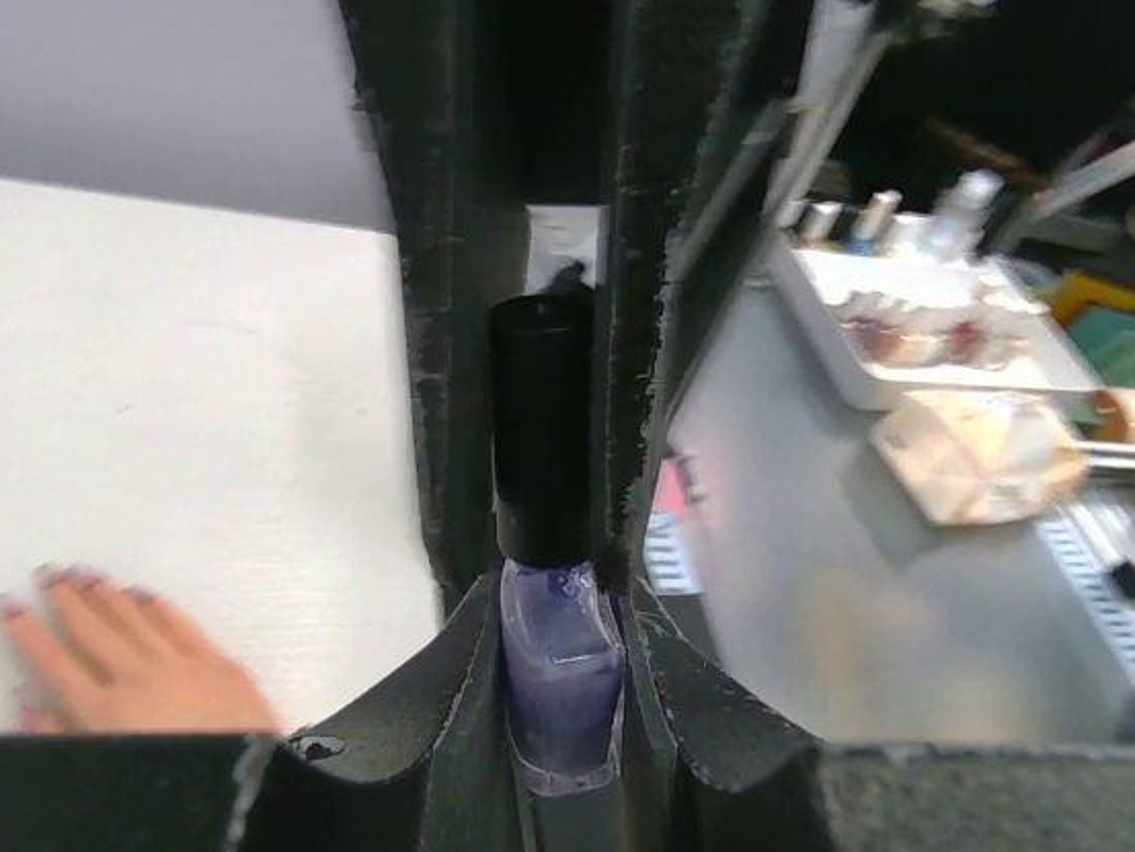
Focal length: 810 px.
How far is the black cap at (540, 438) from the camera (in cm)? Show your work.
Real size: about 3.6 cm
Endpoints: (540, 294), (540, 567)
Apparent size = 567 - 294 = 273 px
Depth = focal length * real size / apparent size = 810 * 3.6 / 273 = 10.7 cm
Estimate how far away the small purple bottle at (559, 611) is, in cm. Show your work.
Real size: about 7.1 cm
Endpoints: (533, 297), (574, 792)
Apparent size = sqrt((574 - 533)^2 + (792 - 297)^2) = 497 px
Depth = focal length * real size / apparent size = 810 * 7.1 / 497 = 11.6 cm
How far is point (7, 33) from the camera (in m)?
0.55
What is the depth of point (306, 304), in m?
0.58
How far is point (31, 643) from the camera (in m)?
0.36
